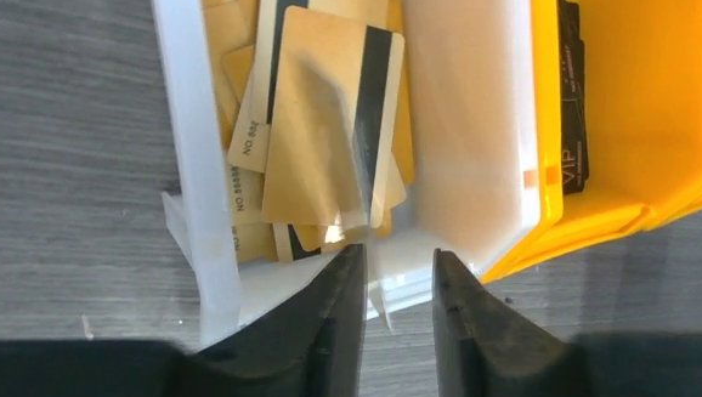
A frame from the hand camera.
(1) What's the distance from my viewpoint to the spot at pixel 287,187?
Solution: I'd say 21.7 centimetres.
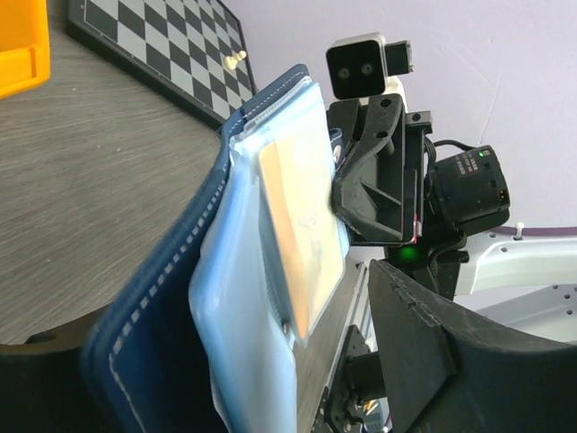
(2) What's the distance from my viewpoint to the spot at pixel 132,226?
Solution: I'd say 34.8 centimetres.
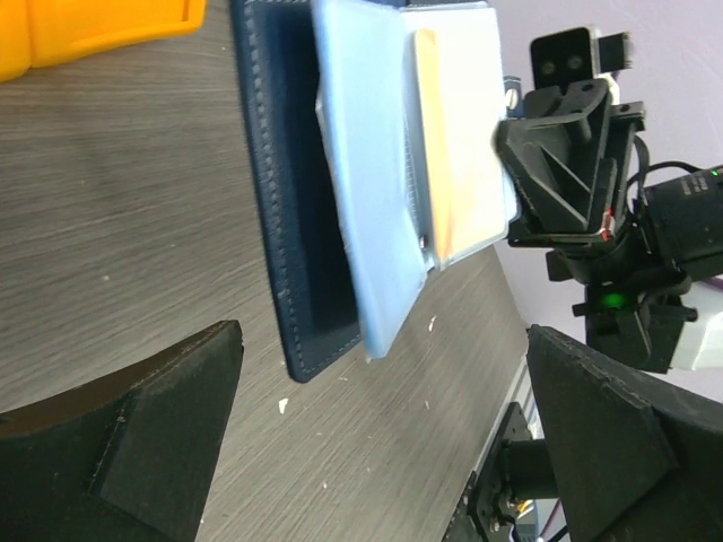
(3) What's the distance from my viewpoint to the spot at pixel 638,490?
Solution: I'd say 8.0 centimetres.
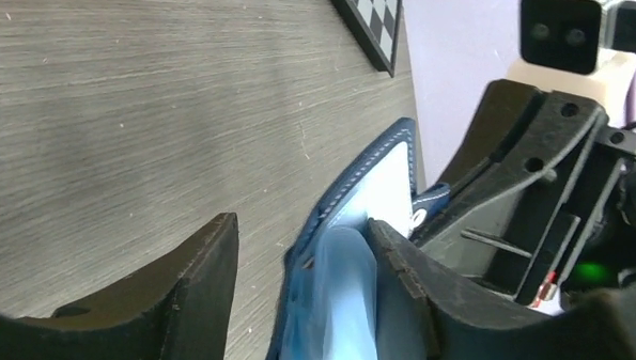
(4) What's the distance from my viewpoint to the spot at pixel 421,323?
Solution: I'd say 7.6 centimetres.
